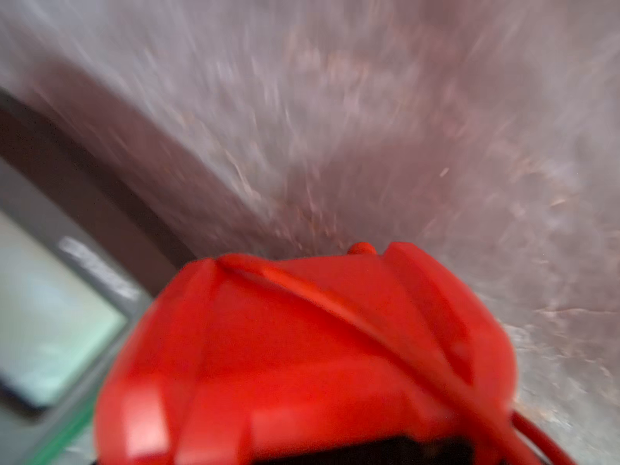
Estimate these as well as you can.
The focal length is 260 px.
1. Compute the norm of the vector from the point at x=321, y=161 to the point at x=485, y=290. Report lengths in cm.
approximately 9.7 cm
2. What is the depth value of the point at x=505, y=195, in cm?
approximately 11.6 cm
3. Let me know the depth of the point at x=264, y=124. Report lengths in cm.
approximately 10.0 cm
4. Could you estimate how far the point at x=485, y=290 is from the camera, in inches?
approximately 4.8 in
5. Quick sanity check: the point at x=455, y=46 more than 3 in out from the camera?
yes
